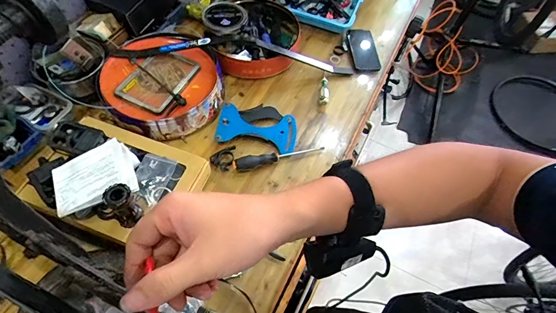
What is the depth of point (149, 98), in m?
0.810
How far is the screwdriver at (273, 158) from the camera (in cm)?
80.5
